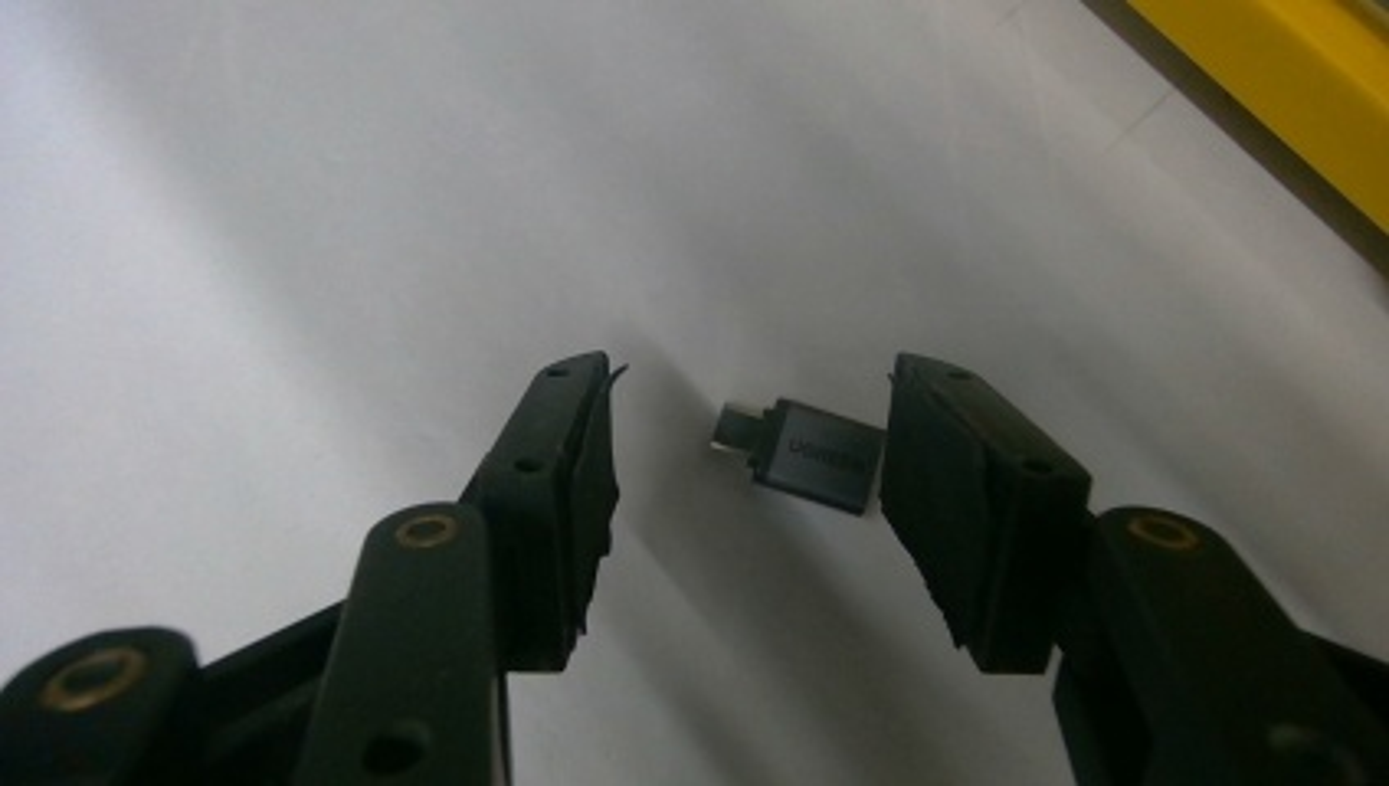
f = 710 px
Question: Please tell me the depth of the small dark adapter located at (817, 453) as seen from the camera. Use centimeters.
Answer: 11.4

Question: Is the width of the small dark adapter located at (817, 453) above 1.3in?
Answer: no

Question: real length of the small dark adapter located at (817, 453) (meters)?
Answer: 0.027

